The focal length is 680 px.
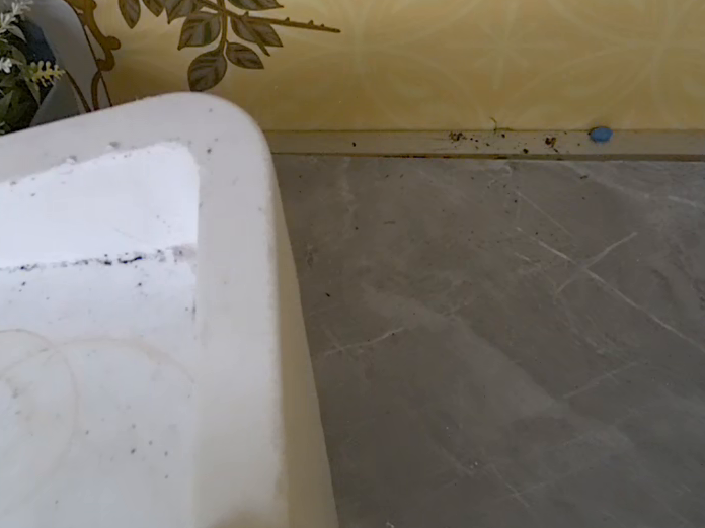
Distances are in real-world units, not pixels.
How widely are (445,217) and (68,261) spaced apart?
12.38 inches

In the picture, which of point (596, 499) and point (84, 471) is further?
point (596, 499)

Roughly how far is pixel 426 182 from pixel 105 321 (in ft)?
1.092

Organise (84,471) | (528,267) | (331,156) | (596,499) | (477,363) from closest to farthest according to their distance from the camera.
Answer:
1. (84,471)
2. (596,499)
3. (477,363)
4. (528,267)
5. (331,156)

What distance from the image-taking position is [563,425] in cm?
38.2

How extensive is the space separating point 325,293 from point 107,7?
22.5 centimetres

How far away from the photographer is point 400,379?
0.390m

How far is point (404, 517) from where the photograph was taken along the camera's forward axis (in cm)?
35.6

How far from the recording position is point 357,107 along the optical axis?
48.8 centimetres

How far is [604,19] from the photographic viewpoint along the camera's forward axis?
0.432 meters

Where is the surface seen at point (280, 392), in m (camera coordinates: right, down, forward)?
(-0.012, 0.019, 0.109)

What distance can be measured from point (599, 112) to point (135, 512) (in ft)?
1.431

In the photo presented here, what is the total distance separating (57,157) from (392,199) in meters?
0.321

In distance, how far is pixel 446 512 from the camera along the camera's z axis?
0.359 m

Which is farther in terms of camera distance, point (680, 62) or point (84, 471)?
point (680, 62)

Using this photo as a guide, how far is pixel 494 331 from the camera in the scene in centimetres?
40.7

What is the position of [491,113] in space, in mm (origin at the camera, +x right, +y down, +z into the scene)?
(91, -98, 492)

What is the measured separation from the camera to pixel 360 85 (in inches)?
18.68

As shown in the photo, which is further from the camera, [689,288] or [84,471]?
[689,288]

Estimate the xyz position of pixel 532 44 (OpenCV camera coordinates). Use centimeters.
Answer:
(10.8, -13.0, 44.8)

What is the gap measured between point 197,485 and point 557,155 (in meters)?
0.417

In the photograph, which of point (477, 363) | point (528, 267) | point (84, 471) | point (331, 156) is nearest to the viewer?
point (84, 471)

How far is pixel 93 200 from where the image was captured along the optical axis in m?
0.146
